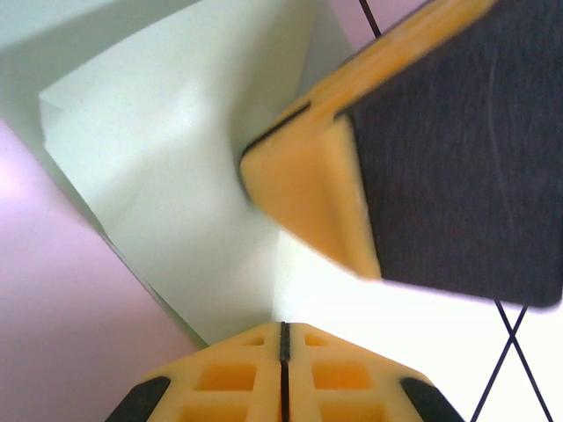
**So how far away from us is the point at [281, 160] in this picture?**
about 7.0 cm

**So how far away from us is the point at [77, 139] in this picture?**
about 7.2 cm

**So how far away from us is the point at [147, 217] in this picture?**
about 7.9 cm

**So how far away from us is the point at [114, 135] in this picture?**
about 7.6 cm

